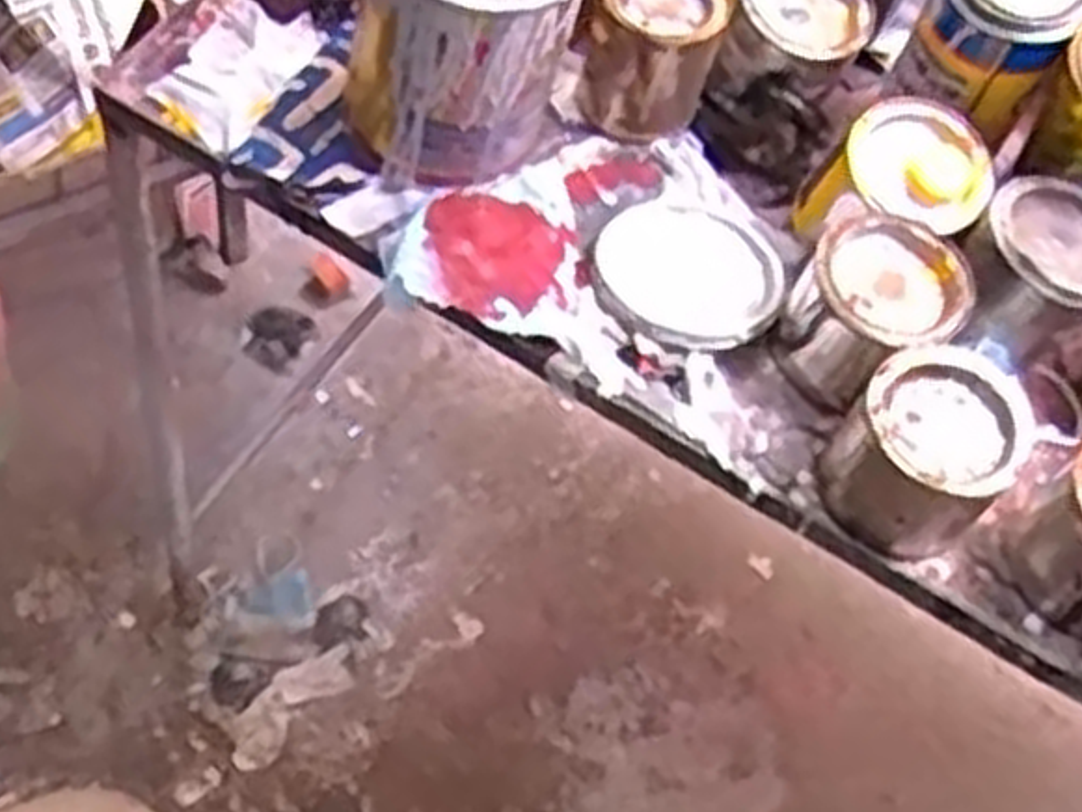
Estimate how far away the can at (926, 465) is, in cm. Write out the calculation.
Edges: (987, 358), (865, 545)
Physical size ≈ 10.2 cm
Size in pixels = √((987 - 865)² + (545 - 358)²) = 223 px
Focal length ≈ 1450 px
Depth = focal length × physical size / size in pixels = 1450 × 10.2 / 223 = 66.3 cm
